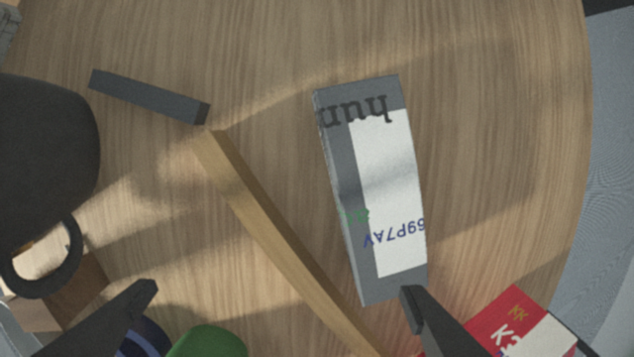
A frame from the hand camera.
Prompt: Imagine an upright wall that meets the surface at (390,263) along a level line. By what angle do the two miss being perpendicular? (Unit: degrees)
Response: Around 0°.

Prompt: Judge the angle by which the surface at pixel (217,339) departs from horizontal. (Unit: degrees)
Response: Around 79°.

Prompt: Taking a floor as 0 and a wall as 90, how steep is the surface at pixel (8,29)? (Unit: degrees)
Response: Around 90°.

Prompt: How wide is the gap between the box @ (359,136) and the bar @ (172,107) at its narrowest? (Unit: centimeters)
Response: Around 5.0 cm.

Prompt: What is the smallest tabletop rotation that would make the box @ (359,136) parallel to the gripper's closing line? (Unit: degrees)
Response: Around 78°.

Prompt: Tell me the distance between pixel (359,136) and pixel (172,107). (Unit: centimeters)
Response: Around 8.5 cm.

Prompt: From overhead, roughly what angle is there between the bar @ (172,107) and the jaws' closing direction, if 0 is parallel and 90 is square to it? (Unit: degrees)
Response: Around 22°.

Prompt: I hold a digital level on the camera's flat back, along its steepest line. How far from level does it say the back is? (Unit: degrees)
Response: Around 12°.

